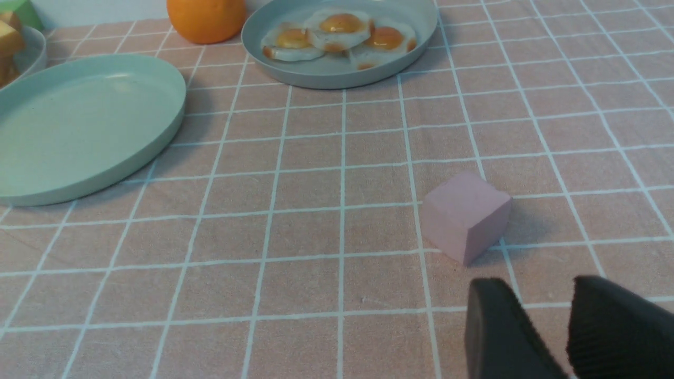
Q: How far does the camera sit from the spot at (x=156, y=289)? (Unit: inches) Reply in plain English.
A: Estimated at 11 inches.
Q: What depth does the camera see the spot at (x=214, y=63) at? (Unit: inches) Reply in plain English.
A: 19 inches, roughly.
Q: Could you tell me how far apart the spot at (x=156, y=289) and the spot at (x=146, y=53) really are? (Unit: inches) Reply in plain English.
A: They're about 12 inches apart.
